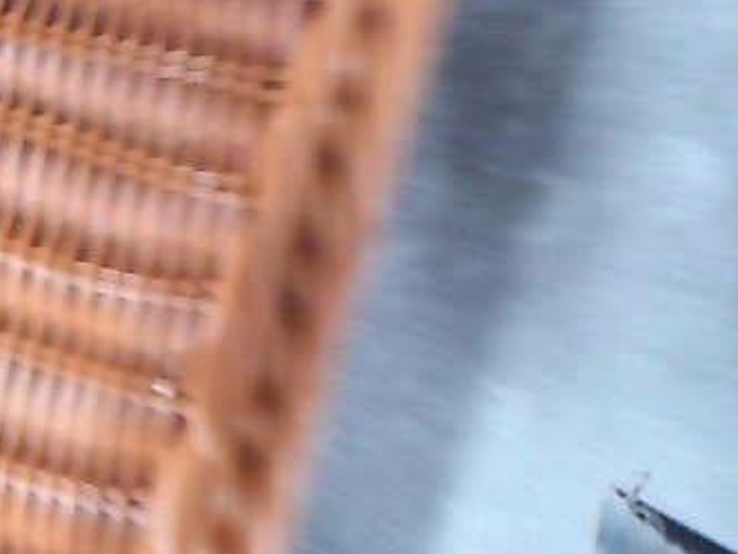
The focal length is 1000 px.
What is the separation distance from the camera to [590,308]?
0.625 feet

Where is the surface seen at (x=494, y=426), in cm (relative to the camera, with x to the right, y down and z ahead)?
(2.4, 2.8, 19.2)

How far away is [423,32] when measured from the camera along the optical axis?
0.464ft

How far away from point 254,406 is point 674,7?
0.109m

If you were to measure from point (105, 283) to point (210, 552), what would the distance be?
0.107 m

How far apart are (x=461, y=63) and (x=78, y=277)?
87 mm

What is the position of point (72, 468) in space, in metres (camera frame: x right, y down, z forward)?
(-0.061, 0.039, 0.201)

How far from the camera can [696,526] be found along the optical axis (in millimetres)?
186

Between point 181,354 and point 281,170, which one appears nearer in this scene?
point 281,170

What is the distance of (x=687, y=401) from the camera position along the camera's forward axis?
0.614 ft

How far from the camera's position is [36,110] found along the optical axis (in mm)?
203

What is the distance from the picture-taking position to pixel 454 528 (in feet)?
0.631

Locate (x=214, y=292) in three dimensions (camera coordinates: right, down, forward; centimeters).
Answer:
(-3.1, 0.3, 19.9)

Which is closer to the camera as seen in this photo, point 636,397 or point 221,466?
point 221,466

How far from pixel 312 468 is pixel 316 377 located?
0.056 metres

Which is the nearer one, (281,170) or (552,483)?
(281,170)

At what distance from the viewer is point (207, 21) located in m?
0.199

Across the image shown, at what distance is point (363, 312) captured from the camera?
19.7 centimetres

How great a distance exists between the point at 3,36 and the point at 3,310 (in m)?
0.057

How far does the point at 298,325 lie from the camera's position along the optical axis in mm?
143

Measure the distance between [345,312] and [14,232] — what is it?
7.1cm
